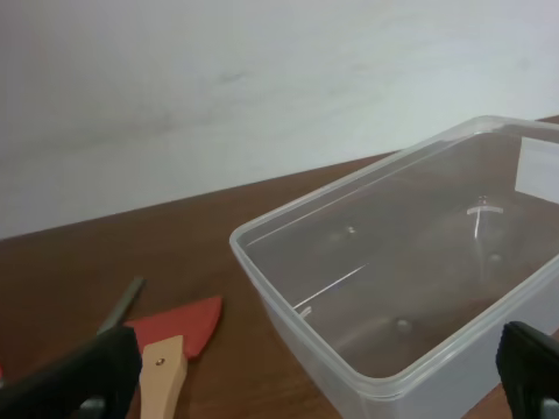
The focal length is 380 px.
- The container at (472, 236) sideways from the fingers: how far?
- With respect to the gripper tips, the lateral displacement of the container at (472, 236) is 15.9 centimeters right.
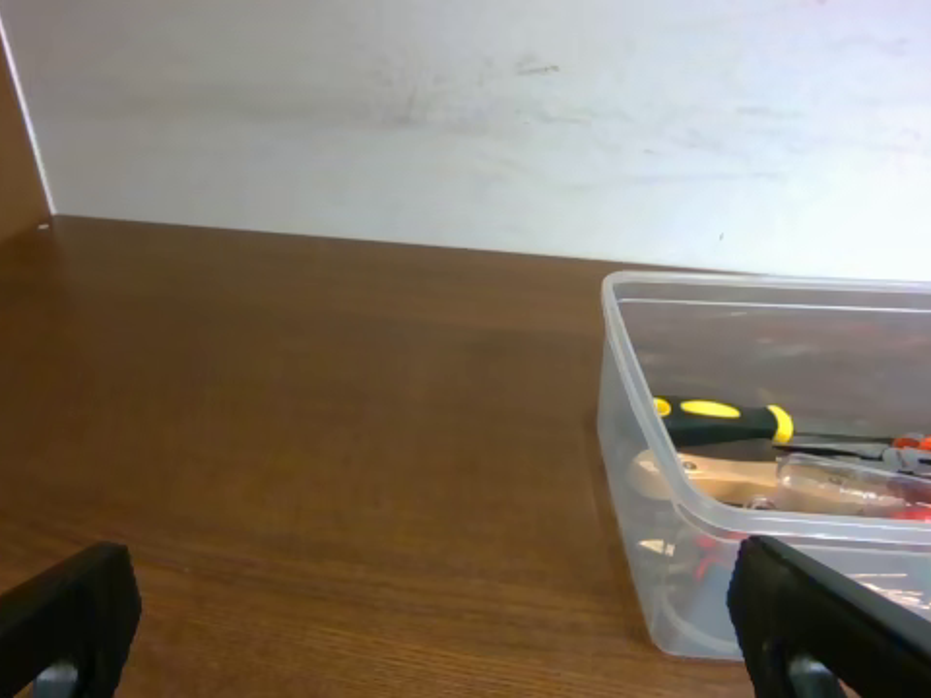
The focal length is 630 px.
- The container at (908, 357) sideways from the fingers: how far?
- With respect to the gripper tips, the lateral displacement of the container at (908, 357) is 29.0 centimeters right.
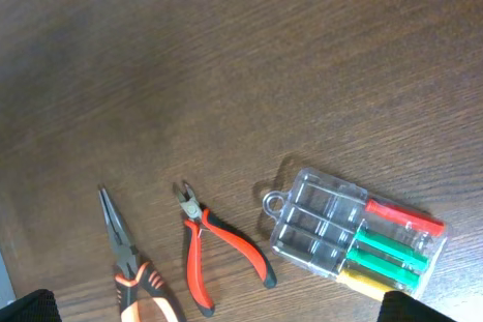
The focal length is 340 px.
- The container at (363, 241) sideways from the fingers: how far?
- With respect to the gripper tips, the lateral displacement of the container at (363, 241) is 10.8 centimeters right.
